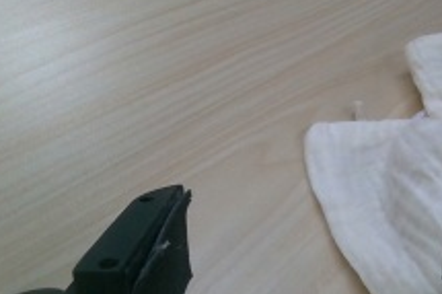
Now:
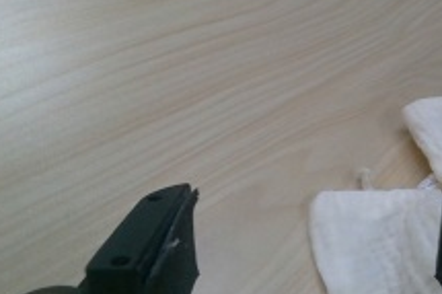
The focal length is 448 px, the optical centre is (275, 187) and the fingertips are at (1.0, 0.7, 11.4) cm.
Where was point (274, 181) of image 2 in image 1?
[278, 134]
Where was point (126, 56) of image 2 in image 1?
[139, 29]
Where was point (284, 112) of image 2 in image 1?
[291, 71]
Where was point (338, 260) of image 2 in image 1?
[331, 180]
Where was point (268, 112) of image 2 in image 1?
[275, 72]
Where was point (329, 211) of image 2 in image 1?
[323, 140]
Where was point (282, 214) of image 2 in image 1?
[289, 167]
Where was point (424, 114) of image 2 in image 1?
[424, 52]
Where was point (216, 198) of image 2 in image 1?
[223, 155]
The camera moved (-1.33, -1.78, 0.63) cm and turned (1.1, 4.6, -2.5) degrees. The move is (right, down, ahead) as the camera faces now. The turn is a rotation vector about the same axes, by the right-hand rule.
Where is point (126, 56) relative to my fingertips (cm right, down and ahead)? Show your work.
Same point in image 1: (139, 29)
Lens distortion: small
Without the rotation = (139, 29) rotated by (-1.1, -4.6, 2.5) degrees = (107, 28)
Shift in y = 28 − 56 = -28 px
Pixels from centre = 28 − 187 = -159 px
Depth = (focal length × move down − pixels from centre × move ahead) / shift = (448 × (-1.78) − (-159) × 0.63) / (-28) = (-797.44 − (-100.17)) / (-28) = -697.27 / (-28) = 24.9 cm
Right of the camera = (x − centre x) × depth / focal length = (126 − 275) × 24.9 / 448 = -8.3 cm
Down from the camera = (y − centre y) × depth / focal length = (56 − 187) × 24.9 / 448 = -7.3 cm
From the fingertips = (right, down, depth) − fingertips = (-8.3, -7.3, 24.9) − (1.0, 0.7, 11.4) = (-9.3, -8.0, 13.5) cm
If I closed now, would that point be between the fingertips? no
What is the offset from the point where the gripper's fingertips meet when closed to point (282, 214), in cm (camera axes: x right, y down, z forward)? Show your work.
Same point in image 1: (289, 167)
Lens distortion: small
Without the rotation = (289, 167) rotated by (-1.1, -4.6, 2.5) degrees = (254, 175)
Shift in y = 175 − 214 = -39 px
Pixels from centre = 175 − 187 = -12 px
Depth = (focal length × move down − pixels from centre × move ahead) / shift = (448 × (-1.78) − (-12) × 0.63) / (-39) = (-797.44 − (-7.56)) / (-39) = -789.88 / (-39) = 20.3 cm
Right of the camera = (x − centre x) × depth / focal length = (282 − 275) × 20.3 / 448 = 0.3 cm
Down from the camera = (y − centre y) × depth / focal length = (214 − 187) × 20.3 / 448 = 1.2 cm
From the fingertips = (right, down, depth) − fingertips = (0.3, 1.2, 20.3) − (1.0, 0.7, 11.4) = (-0.7, 0.5, 8.9) cm
If I closed now, would that point be between the fingertips? no
